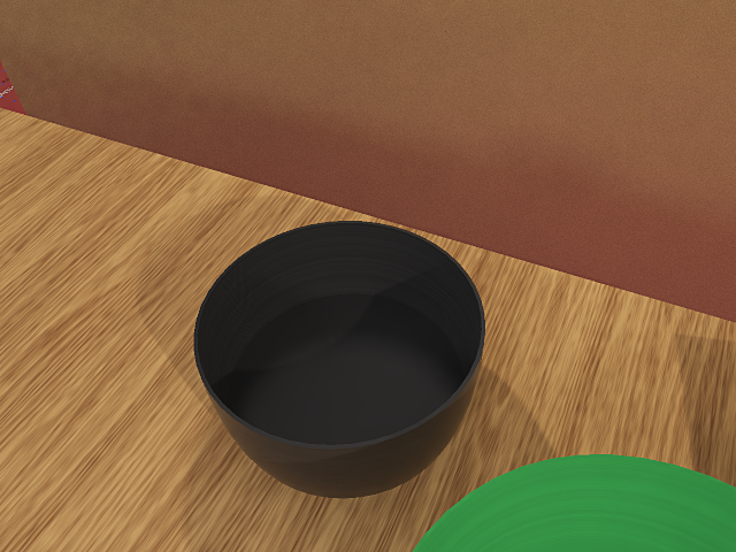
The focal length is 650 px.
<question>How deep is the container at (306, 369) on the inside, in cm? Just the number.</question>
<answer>4.6</answer>
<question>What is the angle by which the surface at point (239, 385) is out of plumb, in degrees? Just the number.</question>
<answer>90</answer>
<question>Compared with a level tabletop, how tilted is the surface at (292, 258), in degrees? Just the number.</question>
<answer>87</answer>
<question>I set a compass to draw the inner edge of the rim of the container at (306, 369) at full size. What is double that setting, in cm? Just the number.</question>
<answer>11.7</answer>
